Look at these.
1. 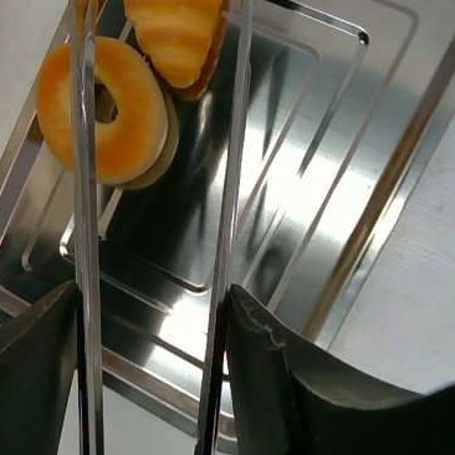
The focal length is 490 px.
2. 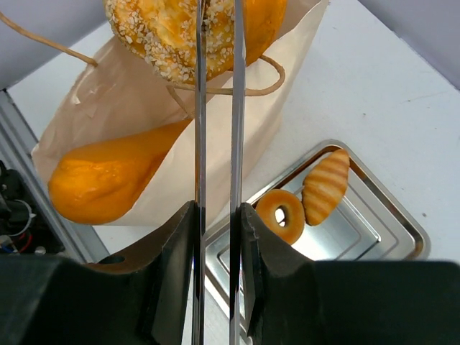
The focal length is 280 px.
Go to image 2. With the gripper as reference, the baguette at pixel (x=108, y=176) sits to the left.
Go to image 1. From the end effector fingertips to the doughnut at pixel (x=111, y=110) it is 0.196 metres.
